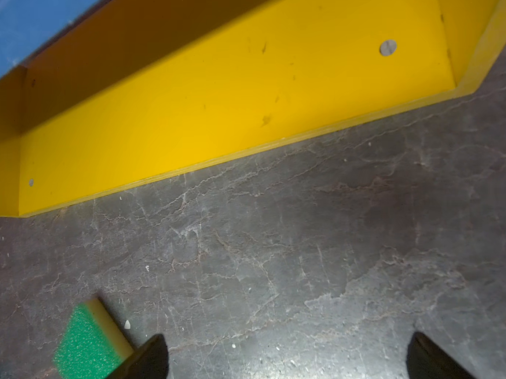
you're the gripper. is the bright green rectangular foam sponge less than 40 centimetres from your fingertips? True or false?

True

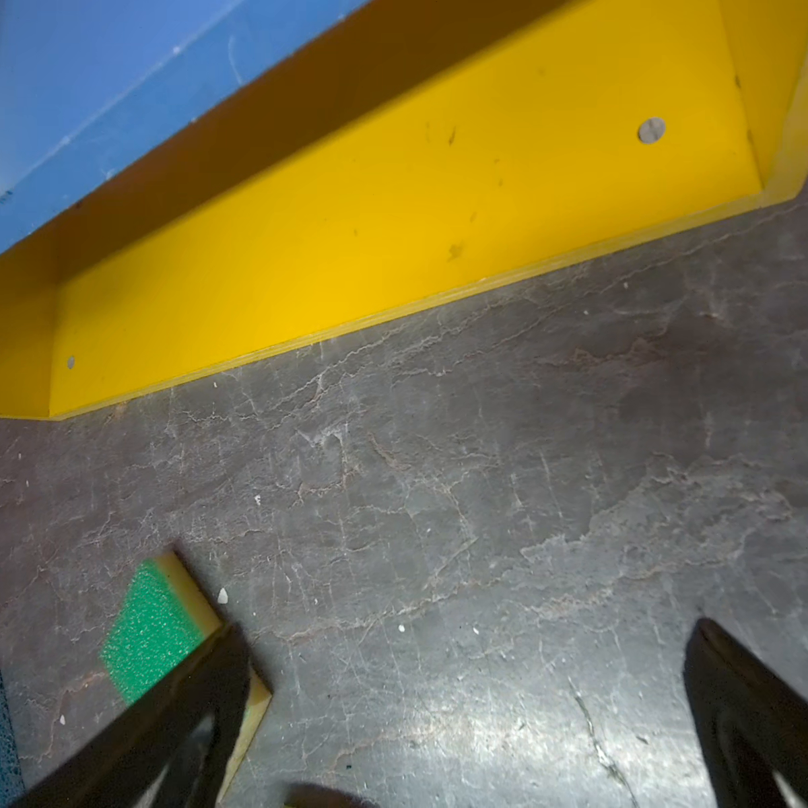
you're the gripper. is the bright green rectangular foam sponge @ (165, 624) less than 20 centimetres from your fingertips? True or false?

False

